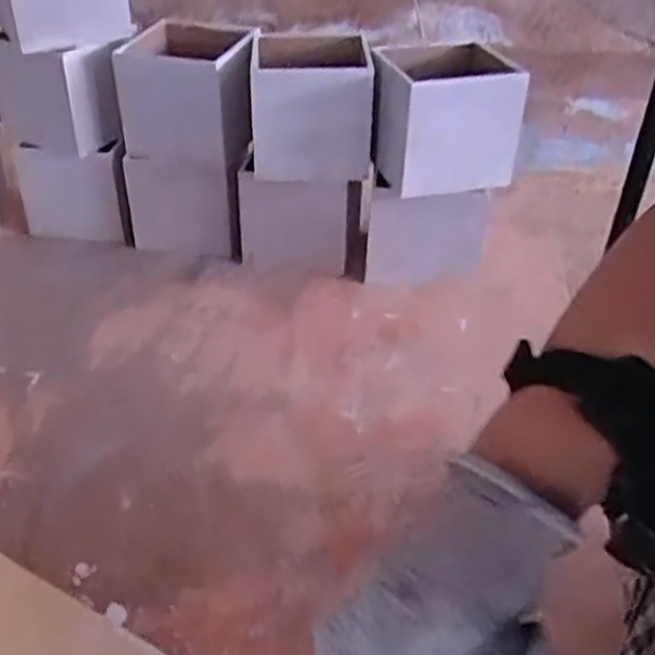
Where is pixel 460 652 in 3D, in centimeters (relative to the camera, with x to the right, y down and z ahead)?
(4.7, 11.4, 28.3)

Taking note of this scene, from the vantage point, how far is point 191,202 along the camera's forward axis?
34.20 inches

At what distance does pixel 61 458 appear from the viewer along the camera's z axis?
63.6 cm

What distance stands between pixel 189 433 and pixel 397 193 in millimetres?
306

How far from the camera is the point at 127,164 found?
0.83 m

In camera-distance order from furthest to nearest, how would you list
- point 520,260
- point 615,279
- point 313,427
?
point 520,260 > point 313,427 > point 615,279

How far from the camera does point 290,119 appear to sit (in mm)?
752

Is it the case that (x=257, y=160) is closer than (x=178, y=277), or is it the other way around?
(x=257, y=160)

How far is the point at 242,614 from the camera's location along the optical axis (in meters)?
0.53

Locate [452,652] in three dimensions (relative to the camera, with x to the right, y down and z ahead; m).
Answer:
(0.044, 0.114, 0.283)

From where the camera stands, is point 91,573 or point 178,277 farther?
point 178,277

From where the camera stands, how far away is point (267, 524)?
0.59 meters

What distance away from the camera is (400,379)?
0.72m

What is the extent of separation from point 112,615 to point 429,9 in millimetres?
2396

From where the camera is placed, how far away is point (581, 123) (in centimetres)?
248.3

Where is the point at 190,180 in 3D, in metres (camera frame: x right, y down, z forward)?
(-0.147, -0.156, 0.853)

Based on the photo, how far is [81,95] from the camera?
759 millimetres

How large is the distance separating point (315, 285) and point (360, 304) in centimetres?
5.3

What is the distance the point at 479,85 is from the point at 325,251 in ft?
0.74

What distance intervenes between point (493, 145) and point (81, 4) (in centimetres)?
41.4

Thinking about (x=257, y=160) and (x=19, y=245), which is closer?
(x=257, y=160)

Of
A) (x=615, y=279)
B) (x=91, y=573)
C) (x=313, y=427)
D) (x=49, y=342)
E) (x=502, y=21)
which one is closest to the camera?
(x=615, y=279)

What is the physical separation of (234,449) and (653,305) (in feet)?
1.22
